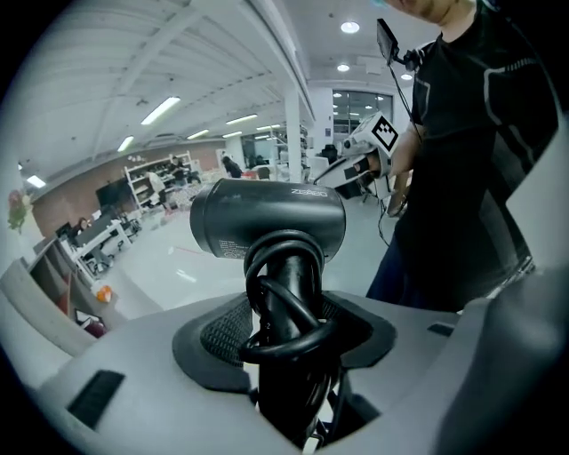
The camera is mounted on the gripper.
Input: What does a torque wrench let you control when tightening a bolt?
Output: How much turning force is applied
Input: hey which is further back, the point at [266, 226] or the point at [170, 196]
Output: The point at [170, 196]
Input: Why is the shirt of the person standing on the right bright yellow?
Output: It isn't yellow; the shirt is black.
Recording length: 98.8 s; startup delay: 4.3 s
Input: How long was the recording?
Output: The recording was 98.8 s long.
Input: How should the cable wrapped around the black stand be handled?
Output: Unwind it gently loop by loop, without yanking on it or bending it sharply.
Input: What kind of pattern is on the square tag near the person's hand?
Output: A blocky black-and-white marker pattern
